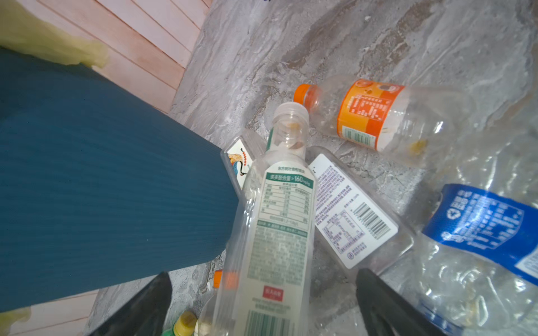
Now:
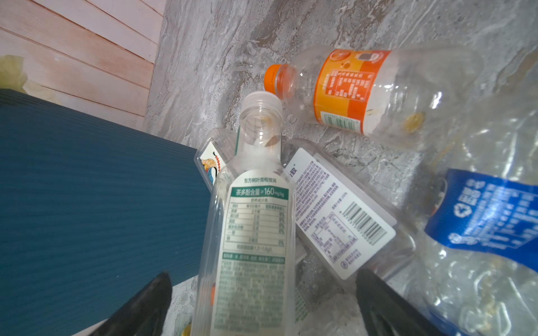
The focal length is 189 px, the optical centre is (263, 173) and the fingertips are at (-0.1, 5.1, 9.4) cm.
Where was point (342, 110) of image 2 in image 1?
[361, 126]
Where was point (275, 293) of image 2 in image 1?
[298, 258]
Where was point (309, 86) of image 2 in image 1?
[330, 106]
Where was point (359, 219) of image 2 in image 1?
[367, 217]
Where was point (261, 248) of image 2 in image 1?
[289, 221]
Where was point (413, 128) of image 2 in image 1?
[417, 151]
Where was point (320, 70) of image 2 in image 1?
[346, 93]
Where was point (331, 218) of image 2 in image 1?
[342, 215]
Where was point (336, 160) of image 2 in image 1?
[350, 170]
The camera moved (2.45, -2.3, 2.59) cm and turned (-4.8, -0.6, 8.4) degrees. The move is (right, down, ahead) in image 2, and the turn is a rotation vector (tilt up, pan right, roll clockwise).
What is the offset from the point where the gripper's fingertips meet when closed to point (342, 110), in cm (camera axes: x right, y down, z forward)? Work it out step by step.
Match in image 1: (361, 126)
Lens distortion: small
Corrected for the turn = (361, 126) rotated by (4.8, 0.6, -8.4) degrees = (357, 94)
Parallax in y = 94 − 110 = -16 px
Pixels from centre = 94 − 173 = -79 px
Depth = (focal length × move down − pixels from centre × move ahead) ÷ parallax = (189 × (-2.3) − (-79) × 2.59) ÷ (-16) = (-434.7 − (-204.61)) ÷ (-16) = -230.09 ÷ (-16) = 14.4 cm
Right of the camera ≈ 6.0 cm
Down from the camera ≈ -4.5 cm
From the fingertips = (right, down, depth) − fingertips = (6.0, -4.5, 14.4) − (-0.1, 5.1, 9.4) = (6.1, -9.6, 5.0) cm
Would the fingertips close on that exact spot? no
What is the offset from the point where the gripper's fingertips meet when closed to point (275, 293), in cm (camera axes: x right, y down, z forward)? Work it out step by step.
Match in image 1: (298, 258)
Lens distortion: small
Corrected for the turn = (298, 258) rotated by (4.8, 0.6, -8.4) degrees = (309, 234)
Parallax in y = 234 − 293 = -59 px
Pixels from centre = 234 − 173 = 61 px
Depth = (focal length × move down − pixels from centre × move ahead) ÷ parallax = (189 × (-2.3) − 61 × 2.59) ÷ (-59) = (-434.7 − 157.99) ÷ (-59) = -592.69 ÷ (-59) = 10.0 cm
Right of the camera ≈ 0.6 cm
Down from the camera ≈ 5.9 cm
From the fingertips = (right, down, depth) − fingertips = (0.6, 5.9, 10.0) − (-0.1, 5.1, 9.4) = (0.7, 0.8, 0.6) cm
Would the fingertips close on that exact spot? maybe
